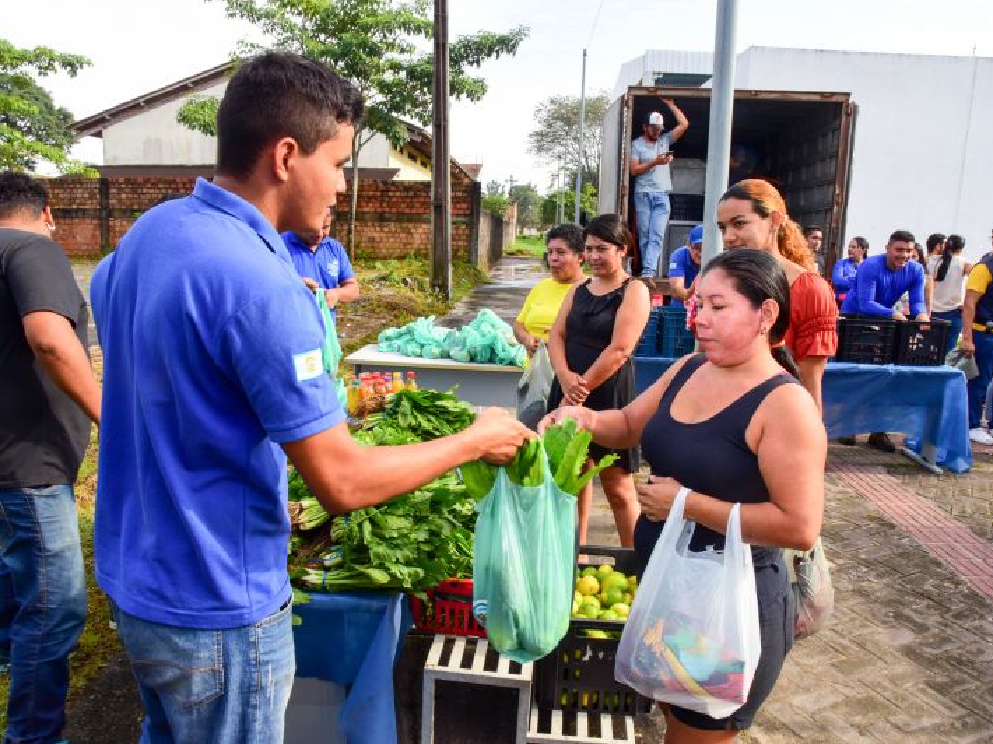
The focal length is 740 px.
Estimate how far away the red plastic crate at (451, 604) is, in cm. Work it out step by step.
Edges: (409, 598), (483, 637)
True span: about 30.1 cm
Apparent span = sqrt((483 - 409)^2 + (637 - 598)^2) = 84 px
Distance = focal length * true span / apparent span = 740 * 30.1 / 84 = 265.2 cm
